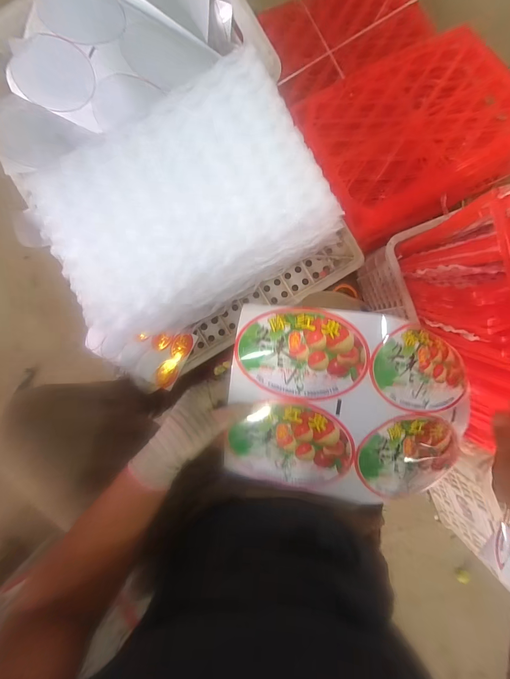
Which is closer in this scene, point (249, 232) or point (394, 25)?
point (249, 232)

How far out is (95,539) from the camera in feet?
1.036

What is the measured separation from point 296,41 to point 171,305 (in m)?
0.768

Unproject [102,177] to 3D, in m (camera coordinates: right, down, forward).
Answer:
(-0.206, -0.219, 0.402)

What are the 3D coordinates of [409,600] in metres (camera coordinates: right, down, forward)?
(0.464, 0.786, 0.896)

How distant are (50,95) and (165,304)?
1.641 feet

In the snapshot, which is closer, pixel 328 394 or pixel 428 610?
pixel 328 394

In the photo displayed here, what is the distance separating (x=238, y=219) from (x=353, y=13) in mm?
773

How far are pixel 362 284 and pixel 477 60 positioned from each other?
50.4cm

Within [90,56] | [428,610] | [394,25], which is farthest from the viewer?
[428,610]

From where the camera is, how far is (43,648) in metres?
0.270

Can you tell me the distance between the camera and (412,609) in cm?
88.9

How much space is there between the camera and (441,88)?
61.1cm

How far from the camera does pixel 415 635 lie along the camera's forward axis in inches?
34.38

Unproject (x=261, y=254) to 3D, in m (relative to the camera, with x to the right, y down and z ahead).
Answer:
(0.009, -0.119, 0.416)

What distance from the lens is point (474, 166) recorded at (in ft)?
1.950

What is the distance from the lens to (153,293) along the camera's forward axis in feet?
1.280

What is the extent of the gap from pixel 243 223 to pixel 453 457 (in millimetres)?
433

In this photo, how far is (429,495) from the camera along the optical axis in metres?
0.895

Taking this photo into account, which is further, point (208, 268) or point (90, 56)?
point (90, 56)

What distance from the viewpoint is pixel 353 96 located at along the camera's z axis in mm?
611

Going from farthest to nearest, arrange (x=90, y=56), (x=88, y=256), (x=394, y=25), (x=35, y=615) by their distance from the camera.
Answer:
1. (x=394, y=25)
2. (x=90, y=56)
3. (x=88, y=256)
4. (x=35, y=615)

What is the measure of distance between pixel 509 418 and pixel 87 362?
0.955m
